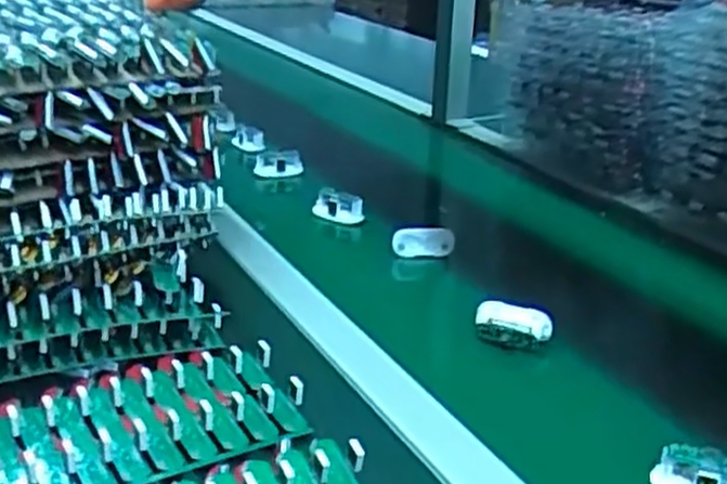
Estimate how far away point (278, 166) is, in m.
1.042
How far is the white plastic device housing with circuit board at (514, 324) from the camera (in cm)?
67.5
